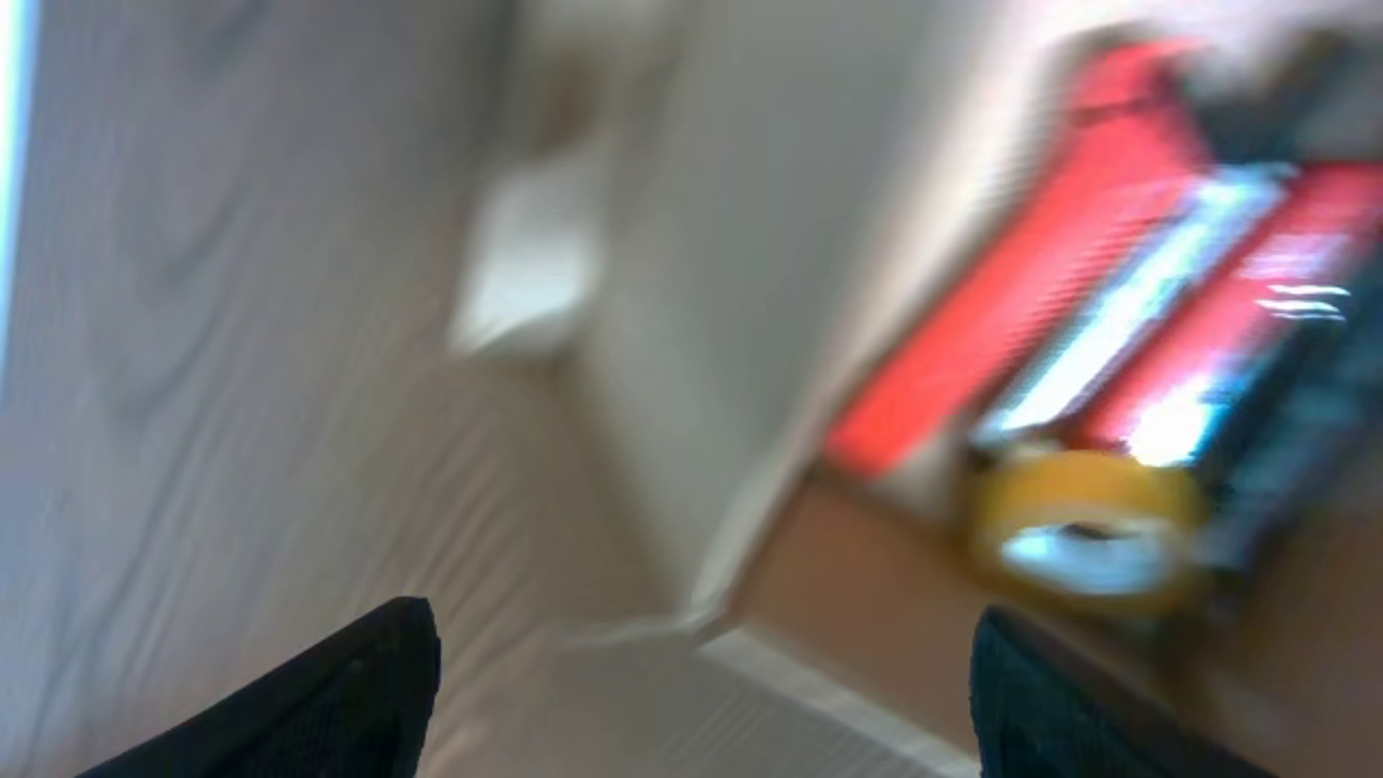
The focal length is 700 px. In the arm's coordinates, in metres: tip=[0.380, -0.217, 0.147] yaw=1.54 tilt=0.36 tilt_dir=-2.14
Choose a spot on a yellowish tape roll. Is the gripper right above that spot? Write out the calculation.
Yellowish tape roll: at (1088, 517)
Spot straight below the gripper: (837, 374)
Error right in the picture ≈ 0.077 m
Error up in the picture ≈ -0.030 m
Picture right, in the arm's axes = (cos(yaw), sin(yaw)) = (cos(1.54), sin(1.54)) = (0.031, 1.000)
Picture up, in the arm's axes = (-sin(yaw), cos(yaw)) = (-1.000, 0.031)
Move = error right * picture right + error up * picture up = 0.077 * (0.031, 1.000) + (-0.030) * (-1.000, 0.031) = (0.032, 0.076) m
New position = tip + move = (0.380, -0.217) + (0.032, 0.076) = (0.412, -0.141) m
Length of the move = sqrt(0.032^2 + 0.076^2) = 0.082 m
Lined up (within 0.02 m)? 0.082 >= 0.02, so no
